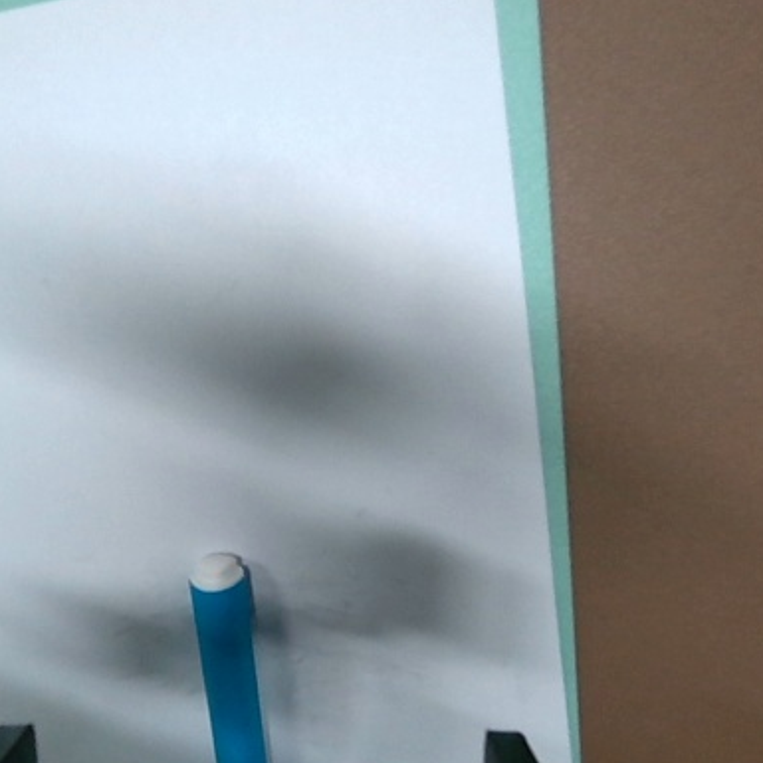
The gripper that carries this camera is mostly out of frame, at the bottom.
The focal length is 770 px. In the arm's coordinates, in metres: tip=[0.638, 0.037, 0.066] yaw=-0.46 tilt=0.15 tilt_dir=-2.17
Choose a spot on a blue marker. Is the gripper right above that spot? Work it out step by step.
Blue marker: pixel (222, 601)
Where the gripper would land: (283, 613)
Error right in the image ≈ -0.016 m
Error up in the image ≈ 0.010 m
Image right, in the arm's axes = (cos(yaw), sin(yaw)) = (cos(-0.46), sin(-0.46)) = (0.896, -0.444)
Image up, in the arm's axes = (-sin(yaw), cos(yaw)) = (0.444, 0.896)
Move = error right · image right + error up · image up = -0.016 · (0.896, -0.444) + 0.010 · (0.444, 0.896) = (-0.010, 0.016) m
Goal = tip + move = (0.638, 0.037) + (-0.010, 0.016) = (0.628, 0.053) m
Distance to move = √((-0.010)² + 0.016²) = 0.019 m
Lined up (within 0.02 m)? 0.019 < 0.02, so yes
